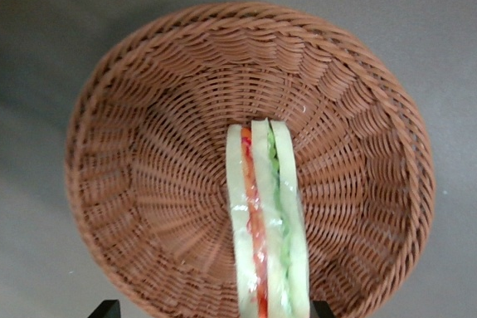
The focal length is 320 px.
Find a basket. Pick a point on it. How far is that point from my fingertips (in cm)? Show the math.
Where the fingertips would meet: at (218, 305), depth ≈ 16.3 cm
Basket: at (148, 181), depth ≈ 30.5 cm
Ahead = object depth - fingertip depth = 30.5 - 16.3 = 14.2 cm
Right of the fingertips ≈ -7.6 cm
Down from the fingertips ≈ -7.2 cm
Straight-line distance = √(ahead² + right² + down²) = √(14.2² + (-7.6)² + (-7.2)²) = 17.6 cm
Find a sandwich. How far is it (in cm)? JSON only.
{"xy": [266, 231], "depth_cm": 21.7}
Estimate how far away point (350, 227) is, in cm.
29.1
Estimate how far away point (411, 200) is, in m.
0.23
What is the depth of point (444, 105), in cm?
25.3
